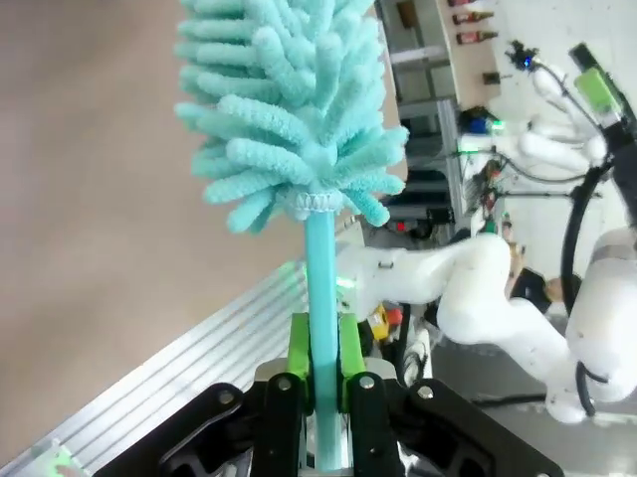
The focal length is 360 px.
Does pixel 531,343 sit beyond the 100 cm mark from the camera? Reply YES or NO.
NO.
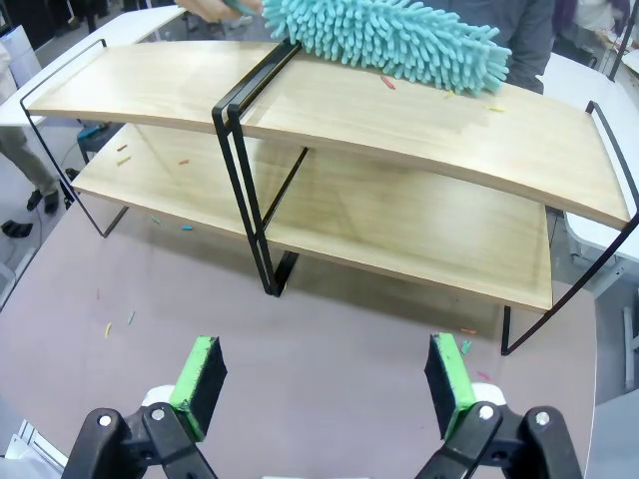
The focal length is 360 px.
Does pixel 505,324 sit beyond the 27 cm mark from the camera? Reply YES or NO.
YES.
